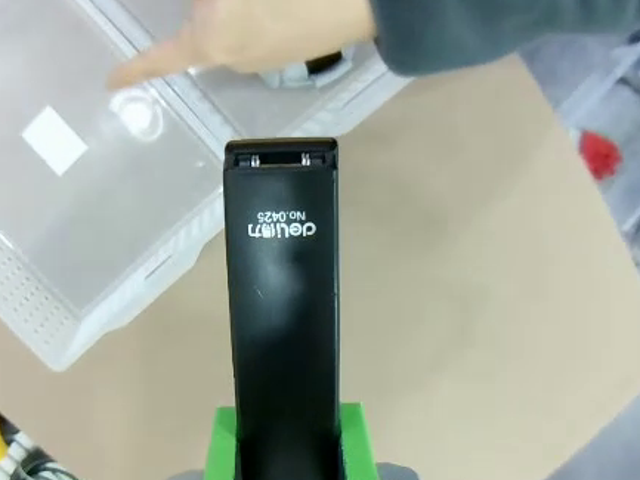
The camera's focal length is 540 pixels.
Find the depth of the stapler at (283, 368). about 122 millimeters
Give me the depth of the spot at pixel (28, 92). about 389 millimeters
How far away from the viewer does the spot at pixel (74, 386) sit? about 453 millimeters
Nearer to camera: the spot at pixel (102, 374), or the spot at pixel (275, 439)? the spot at pixel (275, 439)
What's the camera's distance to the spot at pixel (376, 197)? about 460 millimeters
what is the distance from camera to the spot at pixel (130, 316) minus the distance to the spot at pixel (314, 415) about 250 millimeters
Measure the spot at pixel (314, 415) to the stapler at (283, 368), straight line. about 14 millimeters
